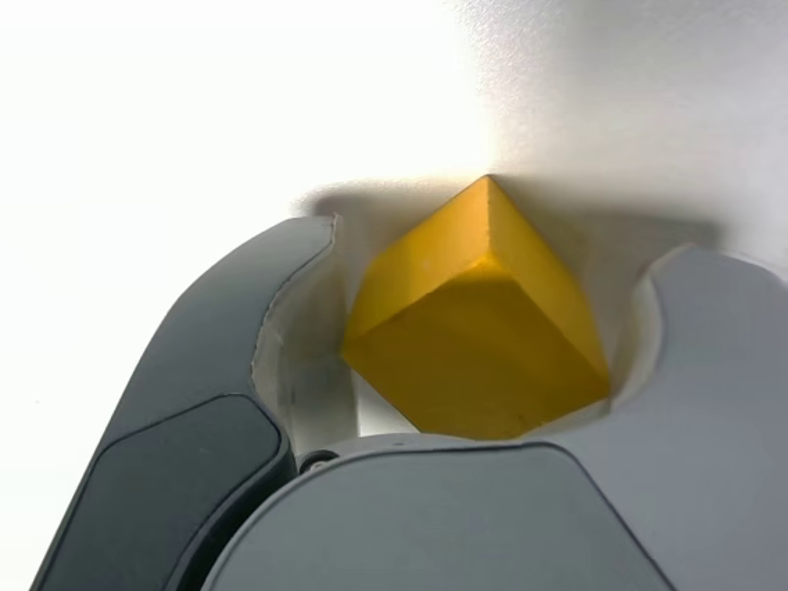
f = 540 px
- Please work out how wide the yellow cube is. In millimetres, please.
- 51 millimeters.
